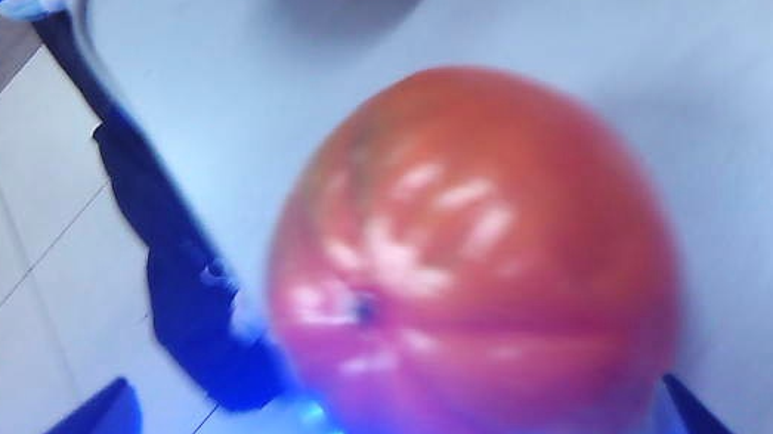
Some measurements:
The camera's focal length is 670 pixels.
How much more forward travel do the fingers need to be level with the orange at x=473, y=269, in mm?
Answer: ~14 millimetres
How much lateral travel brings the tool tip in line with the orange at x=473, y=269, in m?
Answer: right by 0.011 metres
